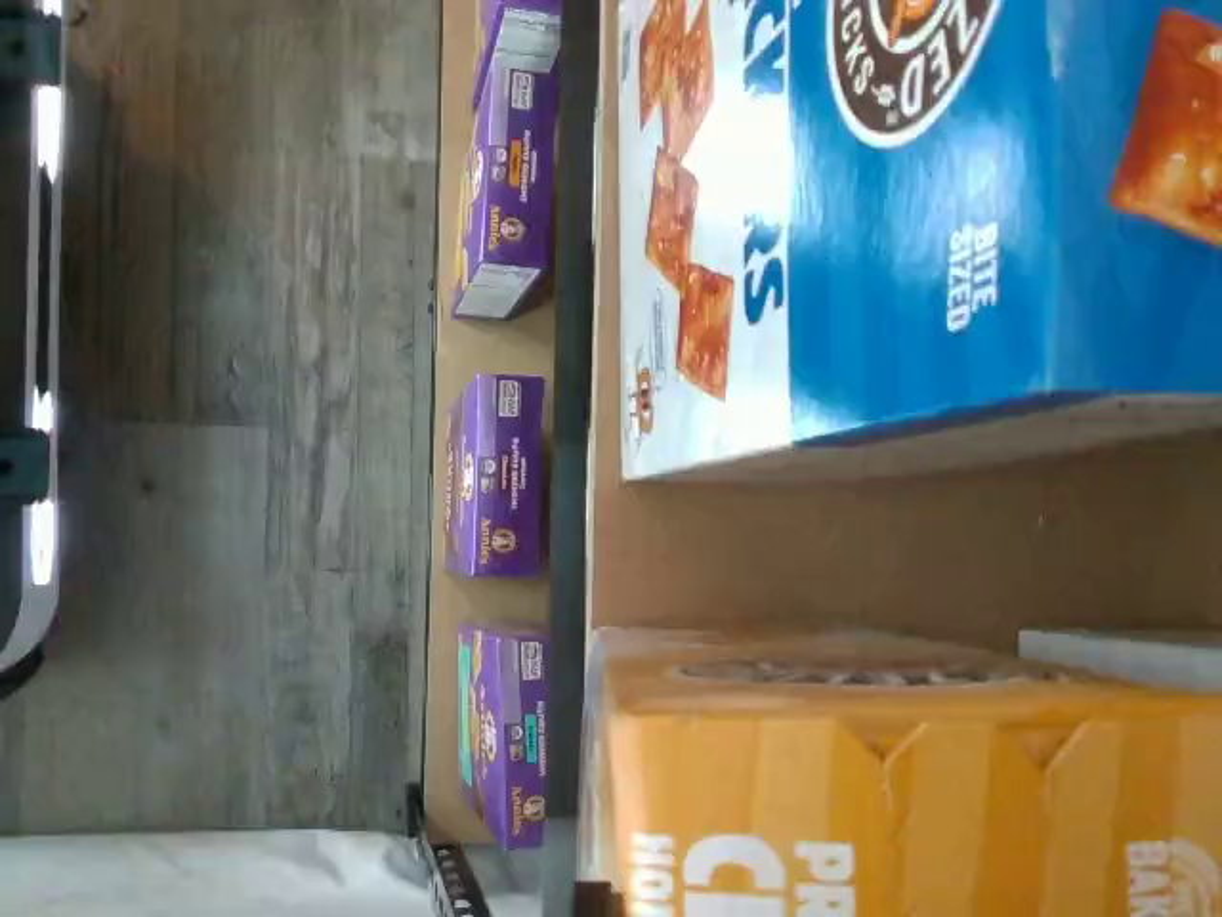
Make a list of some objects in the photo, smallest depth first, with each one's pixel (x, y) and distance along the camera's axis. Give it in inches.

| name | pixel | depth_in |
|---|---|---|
| blue pretzel box | [858, 235] | 7.2 |
| purple snack box | [503, 700] | 30.6 |
| purple snack box | [493, 493] | 30.7 |
| purple snack box | [505, 243] | 31.2 |

